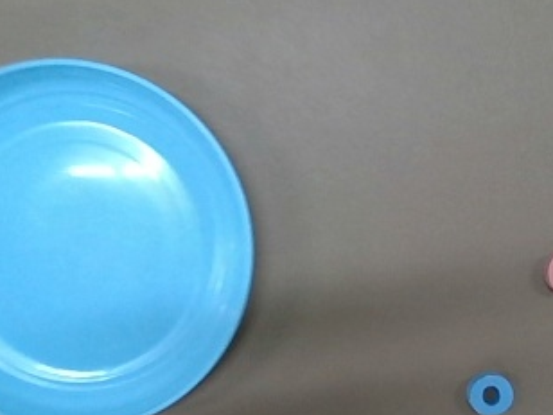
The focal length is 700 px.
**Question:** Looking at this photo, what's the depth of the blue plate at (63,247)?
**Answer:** 39 cm

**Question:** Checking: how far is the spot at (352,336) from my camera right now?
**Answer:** 39 cm

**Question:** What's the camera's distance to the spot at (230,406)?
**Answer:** 39 cm

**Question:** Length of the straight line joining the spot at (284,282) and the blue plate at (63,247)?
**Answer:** 12 cm

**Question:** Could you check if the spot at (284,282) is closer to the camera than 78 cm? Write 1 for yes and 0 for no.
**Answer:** 1

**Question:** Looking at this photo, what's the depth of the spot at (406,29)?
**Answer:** 39 cm

